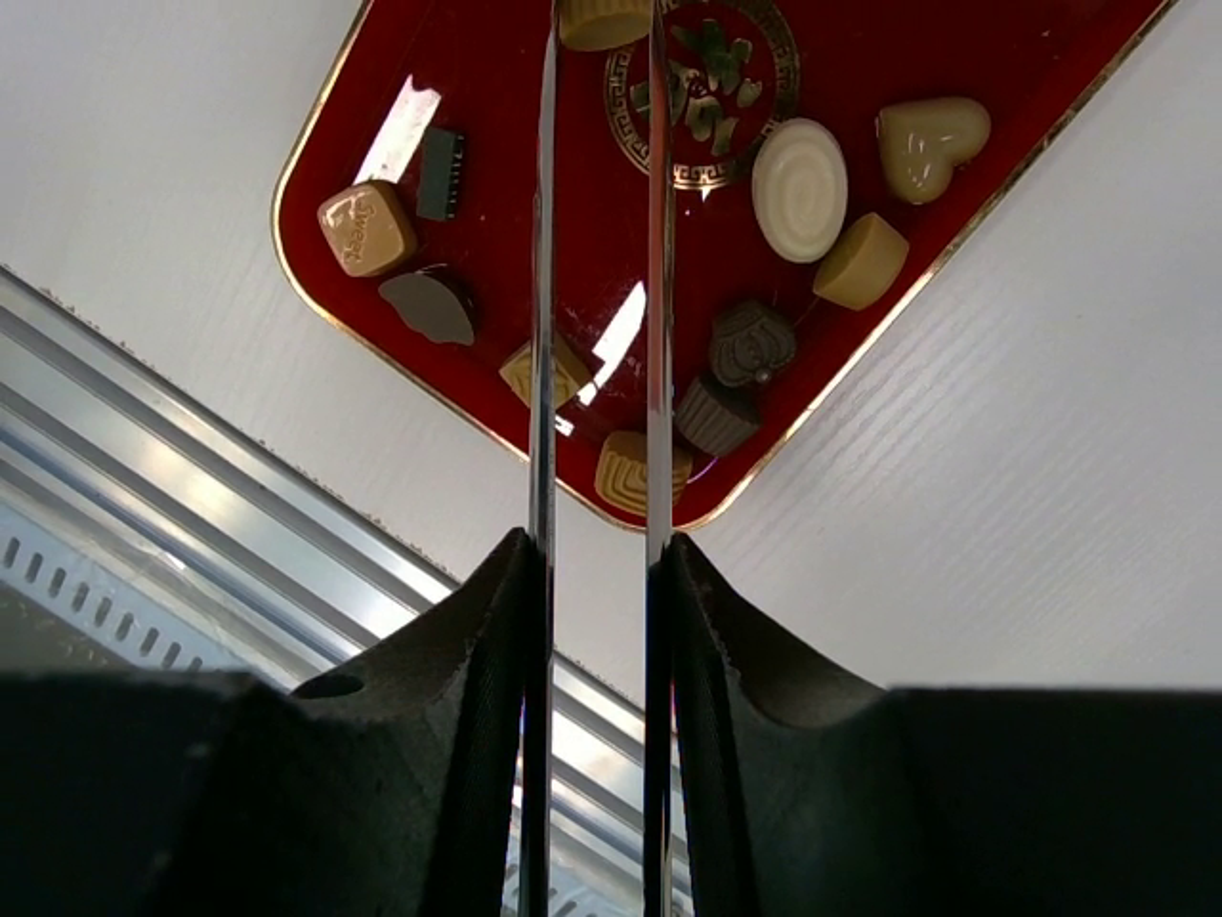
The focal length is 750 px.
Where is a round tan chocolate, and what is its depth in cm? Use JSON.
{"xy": [863, 266], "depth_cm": 20.2}
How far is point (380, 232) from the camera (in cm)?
22.7
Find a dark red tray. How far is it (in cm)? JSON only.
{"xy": [1028, 58], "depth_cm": 19.5}
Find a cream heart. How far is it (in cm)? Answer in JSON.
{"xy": [927, 138], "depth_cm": 19.7}
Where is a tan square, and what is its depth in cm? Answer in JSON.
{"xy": [371, 237], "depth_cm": 22.9}
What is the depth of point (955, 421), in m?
0.234
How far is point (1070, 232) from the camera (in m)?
0.210
